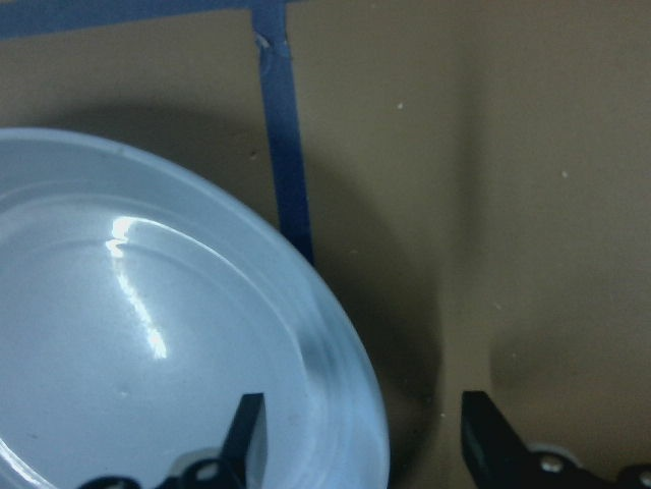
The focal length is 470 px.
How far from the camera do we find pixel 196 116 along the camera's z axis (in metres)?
0.141

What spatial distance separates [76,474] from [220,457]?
12.3 centimetres

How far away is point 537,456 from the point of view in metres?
0.111

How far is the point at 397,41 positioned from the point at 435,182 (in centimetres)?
4.1

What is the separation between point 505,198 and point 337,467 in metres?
0.109

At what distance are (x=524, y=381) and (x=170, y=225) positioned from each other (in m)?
0.127

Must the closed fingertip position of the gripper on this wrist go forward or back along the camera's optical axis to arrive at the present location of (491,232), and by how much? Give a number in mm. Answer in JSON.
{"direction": "back", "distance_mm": 19}

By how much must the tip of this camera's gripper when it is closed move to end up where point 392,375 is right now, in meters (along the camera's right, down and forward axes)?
(0.010, -0.014, 0.002)

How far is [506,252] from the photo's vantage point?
0.466 ft

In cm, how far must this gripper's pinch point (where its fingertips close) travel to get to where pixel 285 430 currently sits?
3.2

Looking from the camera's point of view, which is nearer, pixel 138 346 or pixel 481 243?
pixel 481 243

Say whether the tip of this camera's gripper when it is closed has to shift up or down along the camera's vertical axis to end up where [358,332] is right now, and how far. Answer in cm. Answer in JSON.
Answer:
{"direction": "up", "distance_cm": 2.9}

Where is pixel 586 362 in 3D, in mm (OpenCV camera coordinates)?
(82, 39, 151)

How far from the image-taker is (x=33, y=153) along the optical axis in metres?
0.132

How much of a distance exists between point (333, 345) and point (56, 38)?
4.93 inches

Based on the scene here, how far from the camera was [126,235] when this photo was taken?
156mm

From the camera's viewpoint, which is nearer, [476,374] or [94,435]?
[476,374]

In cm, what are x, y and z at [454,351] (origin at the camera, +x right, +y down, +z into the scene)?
(4.0, 3.6, 15.5)

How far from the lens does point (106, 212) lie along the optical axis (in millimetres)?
153

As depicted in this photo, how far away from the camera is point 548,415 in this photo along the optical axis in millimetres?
159

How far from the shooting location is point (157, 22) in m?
0.134

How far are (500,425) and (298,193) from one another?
0.287 ft

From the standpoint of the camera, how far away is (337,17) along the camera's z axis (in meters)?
0.127

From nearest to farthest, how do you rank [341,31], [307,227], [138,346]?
[341,31]
[307,227]
[138,346]

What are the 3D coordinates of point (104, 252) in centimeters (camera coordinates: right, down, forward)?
(-7.7, 0.4, 15.9)

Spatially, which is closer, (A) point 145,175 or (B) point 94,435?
(A) point 145,175

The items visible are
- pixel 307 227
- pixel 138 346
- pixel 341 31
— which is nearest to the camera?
pixel 341 31
